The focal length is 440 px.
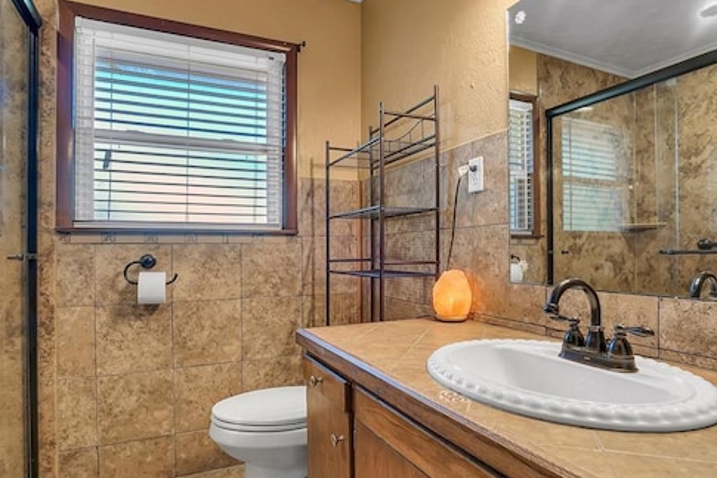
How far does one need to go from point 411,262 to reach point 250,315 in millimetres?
849

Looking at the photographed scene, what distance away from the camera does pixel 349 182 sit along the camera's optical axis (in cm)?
238

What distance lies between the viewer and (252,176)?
7.28ft

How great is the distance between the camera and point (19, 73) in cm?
174

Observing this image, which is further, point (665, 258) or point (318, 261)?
point (318, 261)

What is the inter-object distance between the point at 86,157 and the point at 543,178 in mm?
1830

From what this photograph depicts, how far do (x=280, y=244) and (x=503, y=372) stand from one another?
4.59 ft

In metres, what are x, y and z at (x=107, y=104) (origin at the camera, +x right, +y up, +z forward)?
(-1.10, 0.59, 1.97)

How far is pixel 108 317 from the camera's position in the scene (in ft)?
6.19

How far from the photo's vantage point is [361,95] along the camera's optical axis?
2444mm

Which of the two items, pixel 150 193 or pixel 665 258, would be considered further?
pixel 150 193

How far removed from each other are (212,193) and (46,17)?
94cm

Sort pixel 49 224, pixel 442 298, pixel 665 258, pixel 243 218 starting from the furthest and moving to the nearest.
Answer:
pixel 243 218 > pixel 49 224 > pixel 442 298 > pixel 665 258

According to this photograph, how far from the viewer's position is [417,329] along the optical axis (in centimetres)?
137

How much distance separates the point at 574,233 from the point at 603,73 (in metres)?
0.42

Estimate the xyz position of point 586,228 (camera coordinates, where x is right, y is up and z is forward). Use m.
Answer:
(0.62, 0.03, 1.19)

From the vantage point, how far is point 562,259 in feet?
4.10

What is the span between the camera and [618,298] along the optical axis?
106cm

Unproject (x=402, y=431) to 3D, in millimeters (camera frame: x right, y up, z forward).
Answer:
(84, -365, 808)

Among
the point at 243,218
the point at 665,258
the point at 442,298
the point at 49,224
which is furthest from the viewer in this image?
the point at 243,218

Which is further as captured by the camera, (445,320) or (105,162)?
(105,162)

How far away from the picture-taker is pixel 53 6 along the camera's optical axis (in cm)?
187

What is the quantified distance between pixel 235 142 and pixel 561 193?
5.03 feet
